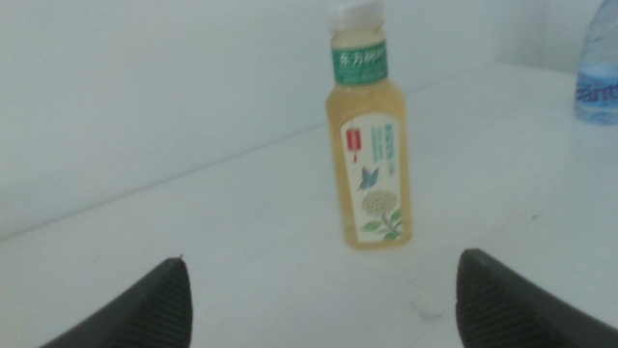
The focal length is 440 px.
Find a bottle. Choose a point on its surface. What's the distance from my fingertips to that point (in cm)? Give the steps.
Where the fingertips would meet: at (323, 287), depth ≈ 11.9 cm
Bottle: at (365, 101), depth ≈ 31.1 cm
Ahead = object depth - fingertip depth = 31.1 - 11.9 = 19.2 cm
Right of the fingertips ≈ 3.6 cm
Down from the fingertips ≈ -8.2 cm
Straight-line distance = √(ahead² + right² + down²) = √(19.2² + 3.6² + (-8.2)²) = 21.2 cm
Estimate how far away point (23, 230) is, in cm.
50.2
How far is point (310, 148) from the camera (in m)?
0.602
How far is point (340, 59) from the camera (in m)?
0.308
